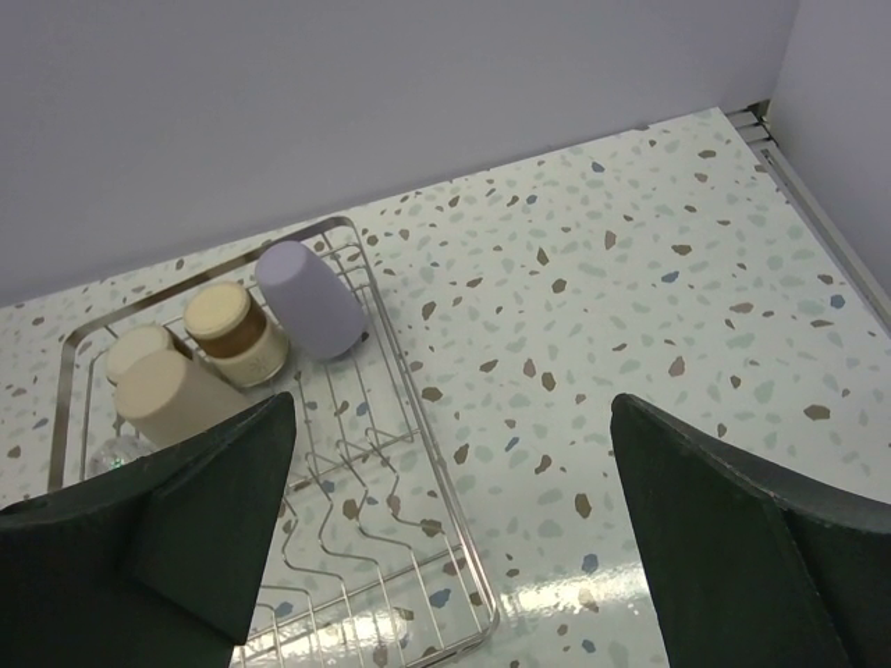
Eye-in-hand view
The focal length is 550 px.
- With columns numbered from the right edge, is the column shift that would bring the beige tumbler at <169, 397> to the centre positive or negative?
(a) negative (b) positive
- a
- If a right-to-left scan line sweeps across the photo, does it pass the gripper after or before the beige tumbler at <169, 397>?
(a) before (b) after
- a
